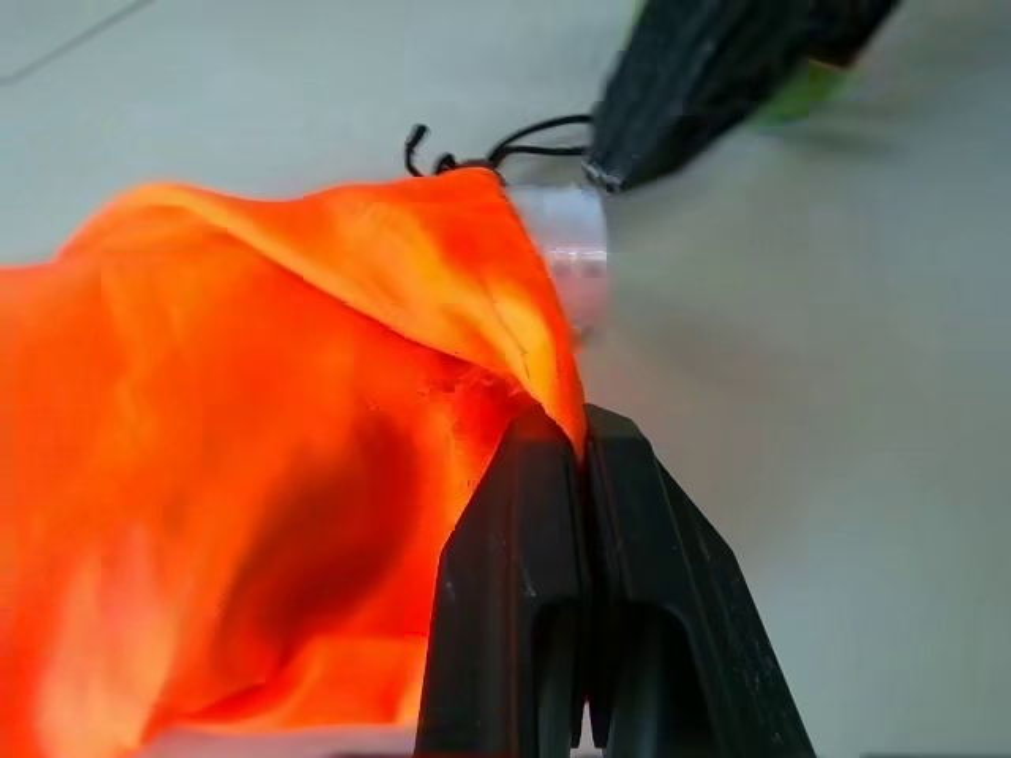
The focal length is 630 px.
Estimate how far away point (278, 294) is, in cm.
11.0
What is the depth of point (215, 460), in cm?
9.7
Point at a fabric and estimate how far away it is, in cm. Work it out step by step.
Location: (281, 340)
Edge pixels: (271, 202), (300, 727)
Size in the image = √((300 − 271)² + (727 − 202)²) = 526 px
True size ≈ 8.9 cm
Distance from the camera = focal length × true size ÷ size in the image = 630 × 8.9 ÷ 526 = 10.7 cm
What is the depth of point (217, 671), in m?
0.091
